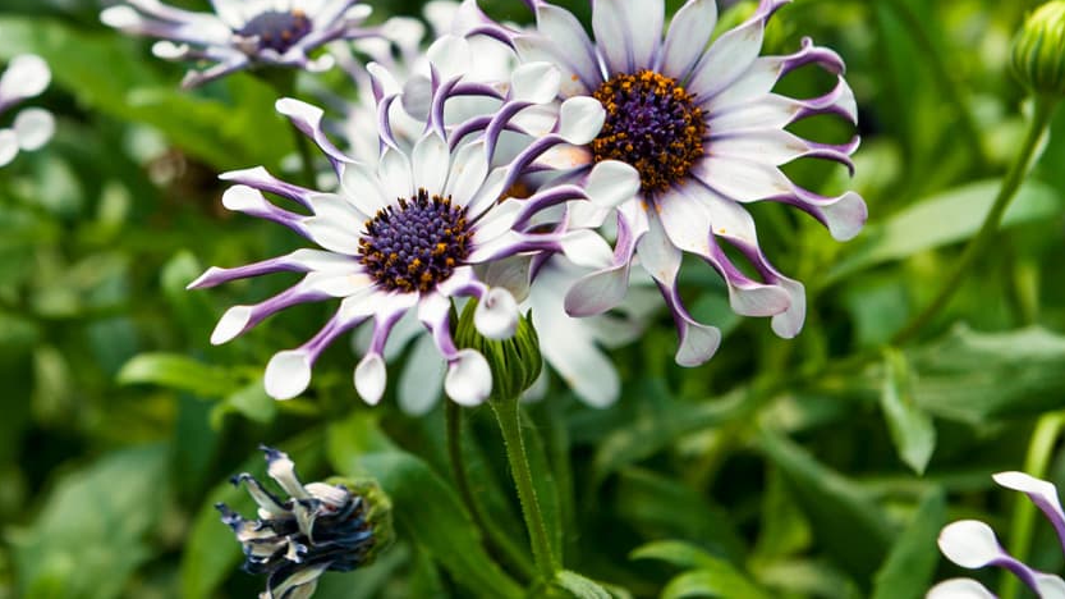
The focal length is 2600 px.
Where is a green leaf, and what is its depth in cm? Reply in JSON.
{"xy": [1022, 370], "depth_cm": 36.0}
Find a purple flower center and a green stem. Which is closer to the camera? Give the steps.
Purple flower center: at (651, 128), depth ~ 30.8 cm
Green stem: at (986, 223), depth ~ 34.4 cm
Depths: 30.8 < 34.4
Answer: purple flower center
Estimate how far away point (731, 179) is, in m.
0.307
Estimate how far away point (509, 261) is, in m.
0.299
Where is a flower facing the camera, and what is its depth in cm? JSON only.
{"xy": [683, 127], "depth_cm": 31.1}
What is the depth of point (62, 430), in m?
0.465
